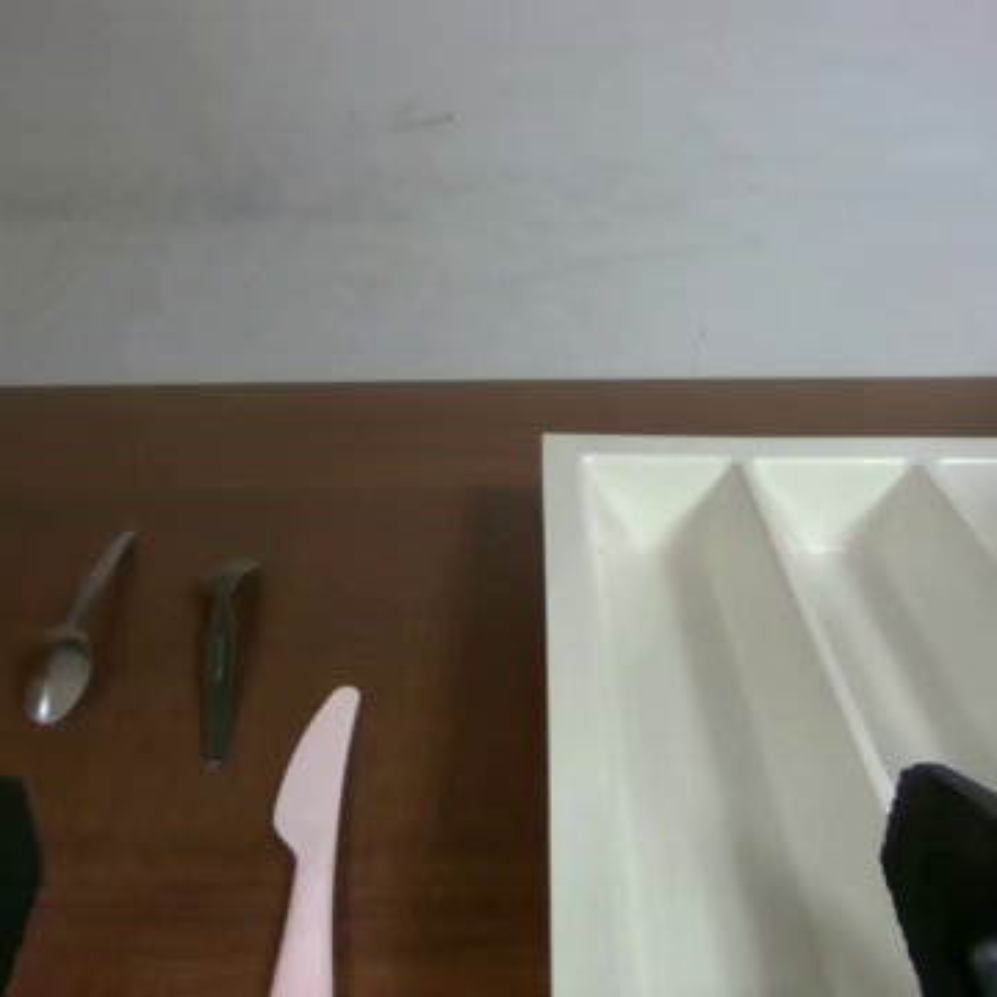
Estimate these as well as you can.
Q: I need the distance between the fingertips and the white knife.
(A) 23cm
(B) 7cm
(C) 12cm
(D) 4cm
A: (A)
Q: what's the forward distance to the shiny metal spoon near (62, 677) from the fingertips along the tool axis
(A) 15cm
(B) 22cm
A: (B)
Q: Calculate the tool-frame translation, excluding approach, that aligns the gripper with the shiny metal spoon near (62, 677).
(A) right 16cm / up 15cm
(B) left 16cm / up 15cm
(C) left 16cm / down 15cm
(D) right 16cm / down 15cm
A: (C)
